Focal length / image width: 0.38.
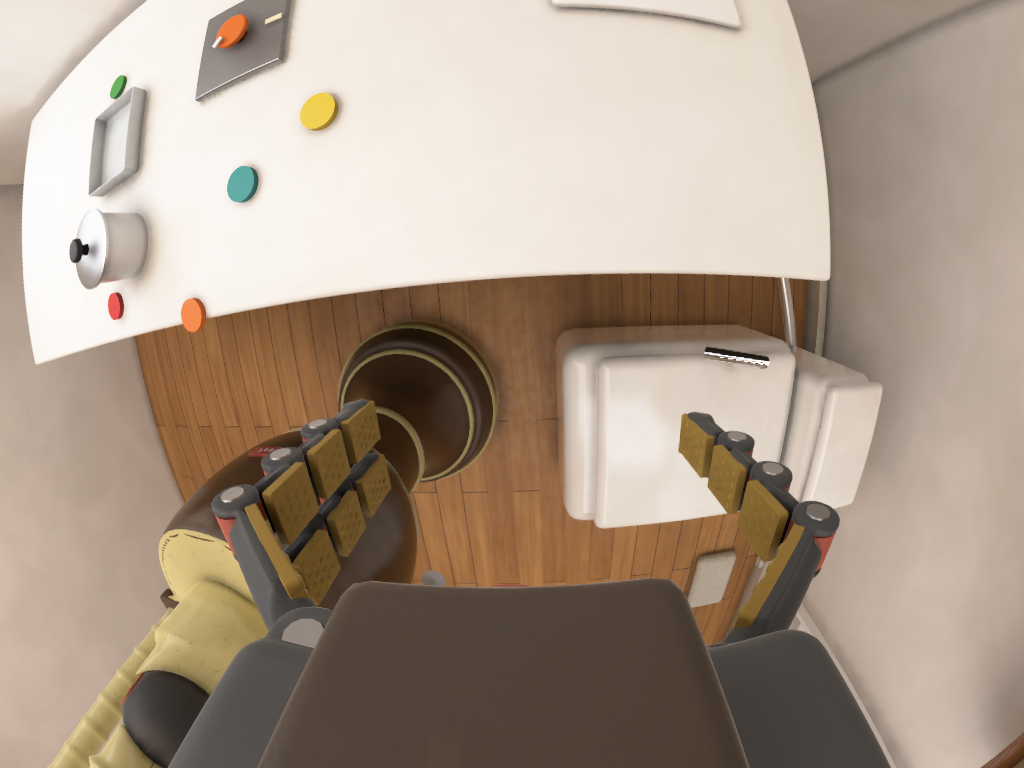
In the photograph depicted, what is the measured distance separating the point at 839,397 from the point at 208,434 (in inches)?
93.55

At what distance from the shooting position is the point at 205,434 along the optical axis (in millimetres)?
1481

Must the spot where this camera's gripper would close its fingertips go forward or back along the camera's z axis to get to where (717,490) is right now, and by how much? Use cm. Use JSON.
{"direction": "back", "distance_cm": 4.3}

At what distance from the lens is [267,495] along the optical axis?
0.090 m

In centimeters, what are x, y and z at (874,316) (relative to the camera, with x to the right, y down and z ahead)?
(116.4, -21.7, 87.2)

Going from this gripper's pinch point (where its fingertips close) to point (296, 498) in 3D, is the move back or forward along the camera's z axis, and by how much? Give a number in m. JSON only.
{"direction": "back", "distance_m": 0.066}

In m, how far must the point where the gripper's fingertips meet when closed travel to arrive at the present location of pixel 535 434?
1.238

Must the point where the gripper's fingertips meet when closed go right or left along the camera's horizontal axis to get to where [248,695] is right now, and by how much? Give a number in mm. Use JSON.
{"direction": "left", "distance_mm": 43}

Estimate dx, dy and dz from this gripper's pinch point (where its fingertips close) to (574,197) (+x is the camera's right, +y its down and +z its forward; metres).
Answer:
(0.057, -0.219, 0.210)

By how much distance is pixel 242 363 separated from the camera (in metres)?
1.364

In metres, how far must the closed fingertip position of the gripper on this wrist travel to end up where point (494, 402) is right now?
1.071

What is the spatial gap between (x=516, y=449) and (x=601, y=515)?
46.8 cm

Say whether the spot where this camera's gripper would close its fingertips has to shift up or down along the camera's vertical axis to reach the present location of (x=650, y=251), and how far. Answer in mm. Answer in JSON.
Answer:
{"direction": "up", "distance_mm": 167}

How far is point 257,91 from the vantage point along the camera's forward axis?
1.106 feet

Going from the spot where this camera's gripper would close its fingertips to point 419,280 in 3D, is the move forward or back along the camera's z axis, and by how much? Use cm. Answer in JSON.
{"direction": "forward", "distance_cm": 24.4}

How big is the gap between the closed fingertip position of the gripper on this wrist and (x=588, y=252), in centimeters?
28.9

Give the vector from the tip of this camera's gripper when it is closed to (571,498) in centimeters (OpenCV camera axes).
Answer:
(16.2, 30.3, 91.9)

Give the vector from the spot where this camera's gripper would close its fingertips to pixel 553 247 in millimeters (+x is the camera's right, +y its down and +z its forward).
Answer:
(36, -167, 227)

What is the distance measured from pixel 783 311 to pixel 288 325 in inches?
70.55

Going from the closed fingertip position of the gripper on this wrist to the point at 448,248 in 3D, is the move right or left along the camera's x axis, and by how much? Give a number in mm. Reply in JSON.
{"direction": "left", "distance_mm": 75}
